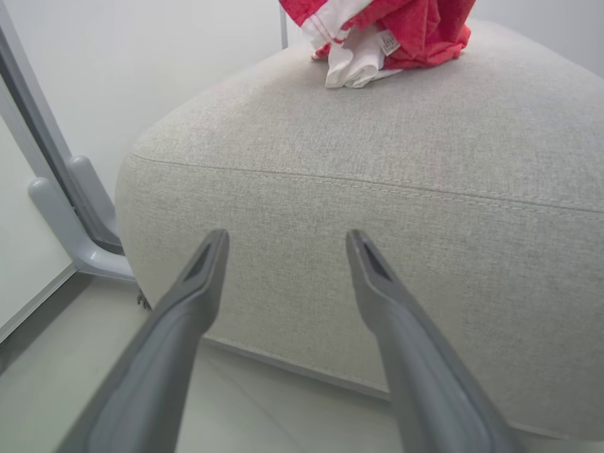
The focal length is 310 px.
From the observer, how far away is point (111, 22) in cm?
53.4

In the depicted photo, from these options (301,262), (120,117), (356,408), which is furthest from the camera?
(120,117)

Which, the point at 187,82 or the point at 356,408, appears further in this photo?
the point at 187,82

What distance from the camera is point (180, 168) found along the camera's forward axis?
27.1 centimetres

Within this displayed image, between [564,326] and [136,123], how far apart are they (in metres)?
0.741

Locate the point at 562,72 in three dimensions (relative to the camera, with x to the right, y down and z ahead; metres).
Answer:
(0.261, -0.154, 0.296)

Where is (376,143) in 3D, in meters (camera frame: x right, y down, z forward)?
(0.057, -0.064, 0.235)

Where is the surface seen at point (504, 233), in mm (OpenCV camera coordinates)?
(130, 5, 197)

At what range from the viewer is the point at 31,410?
16.63 inches

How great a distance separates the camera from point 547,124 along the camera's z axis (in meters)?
0.226

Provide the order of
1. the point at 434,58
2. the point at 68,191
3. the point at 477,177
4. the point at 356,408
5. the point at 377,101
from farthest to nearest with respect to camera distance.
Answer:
the point at 68,191 → the point at 356,408 → the point at 434,58 → the point at 377,101 → the point at 477,177

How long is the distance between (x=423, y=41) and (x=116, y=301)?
0.636 metres

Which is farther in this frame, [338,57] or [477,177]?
[338,57]

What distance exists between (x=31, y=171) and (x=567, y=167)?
0.652m

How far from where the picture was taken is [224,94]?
34.3 cm

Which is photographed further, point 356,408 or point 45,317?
point 45,317

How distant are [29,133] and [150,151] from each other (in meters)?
0.320

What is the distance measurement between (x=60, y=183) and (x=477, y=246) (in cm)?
62.4

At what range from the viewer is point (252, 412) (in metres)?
0.417

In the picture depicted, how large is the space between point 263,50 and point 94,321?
1067 mm

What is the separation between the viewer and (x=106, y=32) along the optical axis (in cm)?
52.9

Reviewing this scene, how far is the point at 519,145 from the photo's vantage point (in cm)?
21.4

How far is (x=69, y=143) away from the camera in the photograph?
20.03 inches
